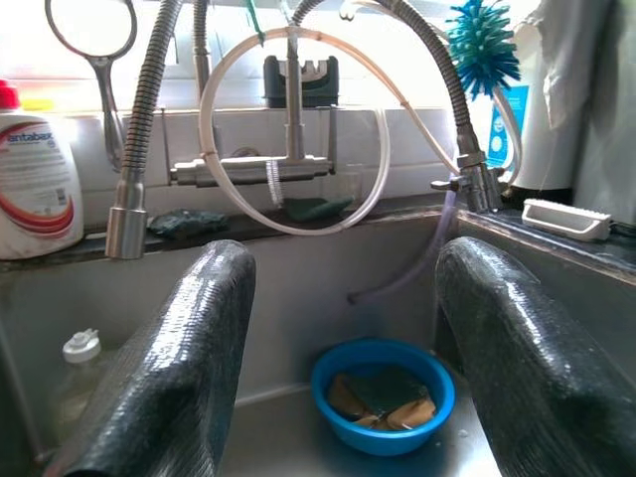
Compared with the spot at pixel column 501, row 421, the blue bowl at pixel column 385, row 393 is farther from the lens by 40.8 centimetres.
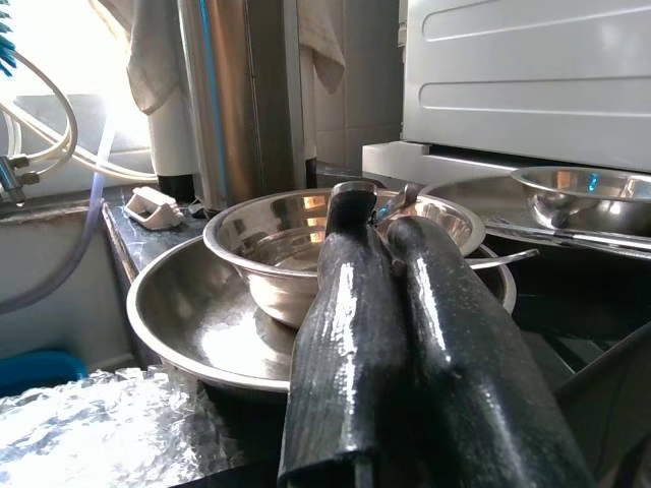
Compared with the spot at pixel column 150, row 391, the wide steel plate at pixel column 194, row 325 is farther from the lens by 6.4 centimetres.
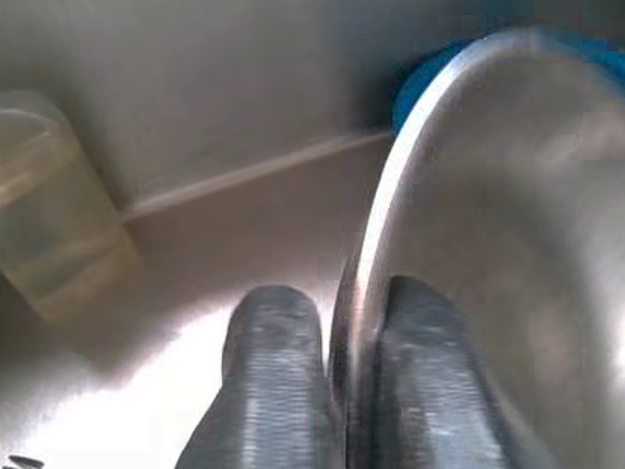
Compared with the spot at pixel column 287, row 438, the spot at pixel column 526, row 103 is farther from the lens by 9.3 centimetres.
